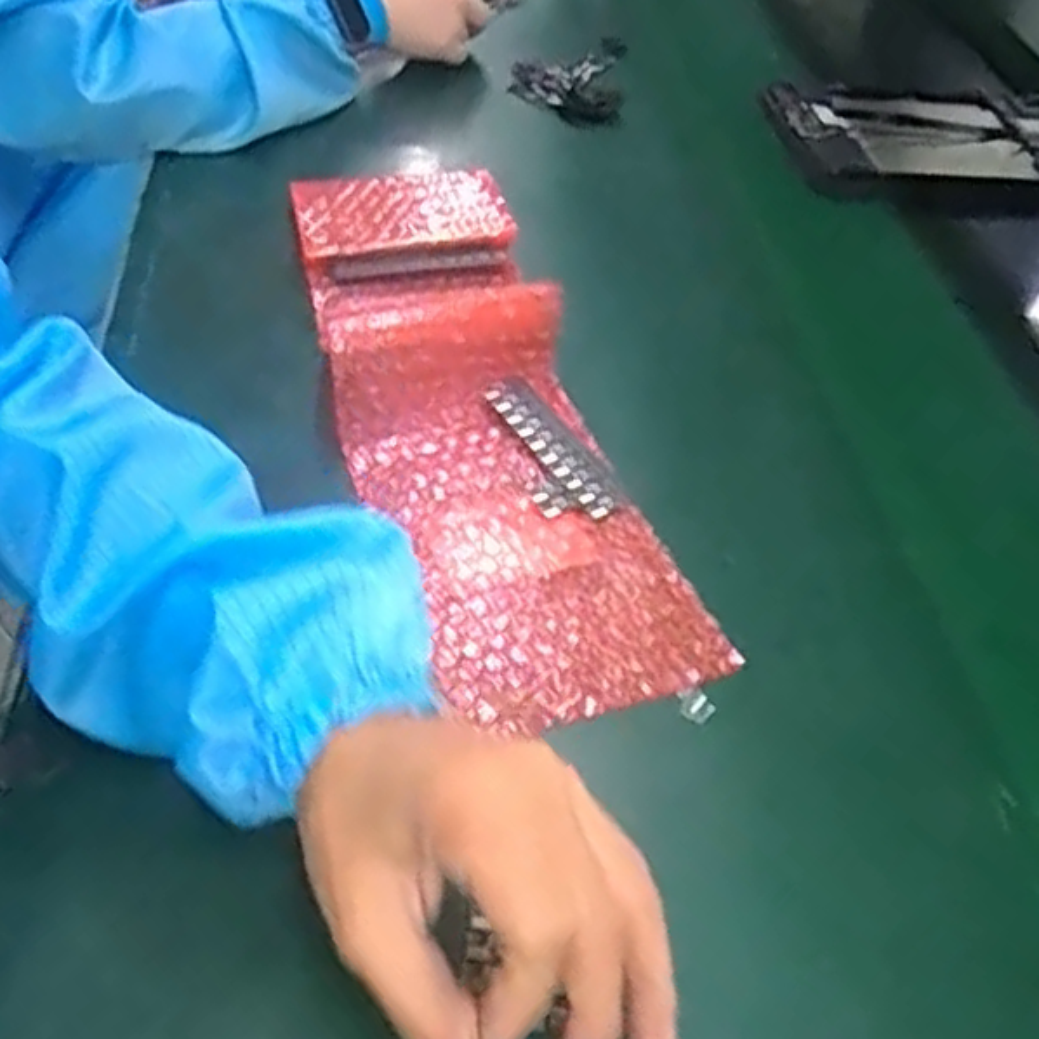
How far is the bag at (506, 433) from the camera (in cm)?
54.8
